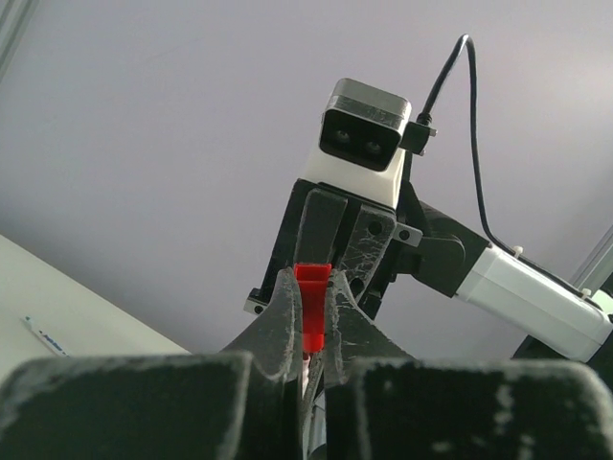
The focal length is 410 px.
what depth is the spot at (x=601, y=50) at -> 25.0 inches
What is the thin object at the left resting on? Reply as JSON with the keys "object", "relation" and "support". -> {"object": "thin white pen-like object", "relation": "on", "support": "white surface"}
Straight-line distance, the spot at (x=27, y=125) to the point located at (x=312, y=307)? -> 31.1 inches
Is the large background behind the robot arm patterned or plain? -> It is plain grey with no pattern.
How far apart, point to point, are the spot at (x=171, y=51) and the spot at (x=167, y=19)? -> 1.9 inches
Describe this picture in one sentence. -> A gripper's dark jaws are in the foreground with a red object between them, while a black and white robot arm with a camera-like unit and a cable stands behind, in front of a plain grey background.
